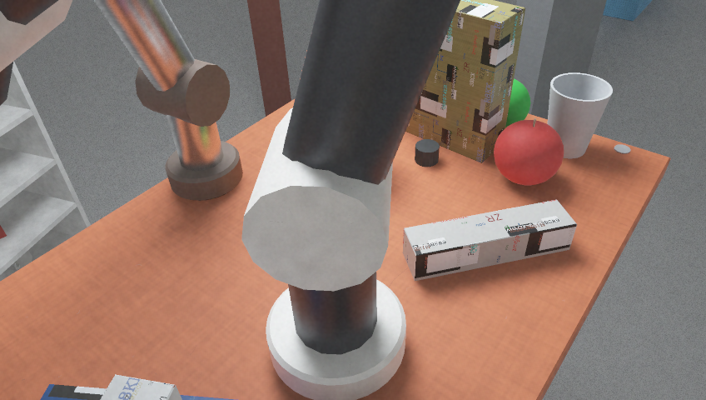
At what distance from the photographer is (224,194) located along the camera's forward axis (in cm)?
69.6

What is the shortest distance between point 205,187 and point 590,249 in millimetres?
456

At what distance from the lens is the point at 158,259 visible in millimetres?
613

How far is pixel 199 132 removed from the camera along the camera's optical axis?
648 millimetres

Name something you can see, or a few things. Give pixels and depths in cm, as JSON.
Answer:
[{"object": "box", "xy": [487, 239], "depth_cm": 56.3}, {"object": "cup", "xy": [577, 112], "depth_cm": 67.7}, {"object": "cap", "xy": [426, 152], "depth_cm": 71.3}]

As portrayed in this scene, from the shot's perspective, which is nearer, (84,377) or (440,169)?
(84,377)

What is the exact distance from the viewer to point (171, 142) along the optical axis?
243.8 cm

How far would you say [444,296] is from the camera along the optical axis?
55.8 cm

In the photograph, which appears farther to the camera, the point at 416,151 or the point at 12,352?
the point at 416,151

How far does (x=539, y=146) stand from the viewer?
638mm

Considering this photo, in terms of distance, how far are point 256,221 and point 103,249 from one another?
0.359 meters

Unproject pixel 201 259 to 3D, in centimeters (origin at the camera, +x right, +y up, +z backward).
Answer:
(-17.0, -6.7, -61.1)

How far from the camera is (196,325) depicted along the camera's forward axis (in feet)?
1.775

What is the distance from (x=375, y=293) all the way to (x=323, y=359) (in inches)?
2.83

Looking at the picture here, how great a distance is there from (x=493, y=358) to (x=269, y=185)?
0.285 meters

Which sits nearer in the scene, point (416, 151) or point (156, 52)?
point (156, 52)

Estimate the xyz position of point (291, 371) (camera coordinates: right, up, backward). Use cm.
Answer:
(-5.2, -14.5, -46.0)

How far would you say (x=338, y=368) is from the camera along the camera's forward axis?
45.8 cm
